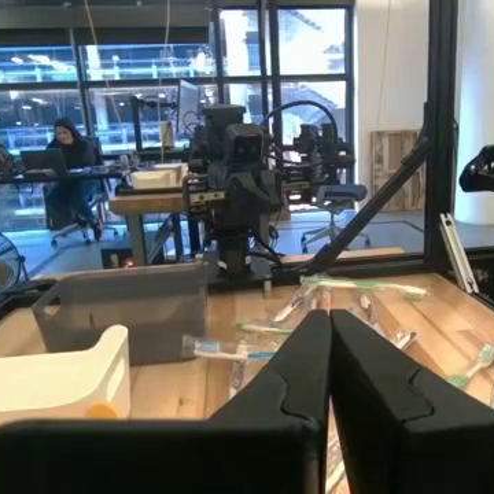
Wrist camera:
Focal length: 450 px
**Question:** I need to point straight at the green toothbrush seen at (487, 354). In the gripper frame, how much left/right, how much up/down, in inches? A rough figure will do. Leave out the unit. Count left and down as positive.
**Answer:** [-8, 9]

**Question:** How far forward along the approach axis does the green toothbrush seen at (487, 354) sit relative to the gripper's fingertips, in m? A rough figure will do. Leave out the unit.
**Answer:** 0.33

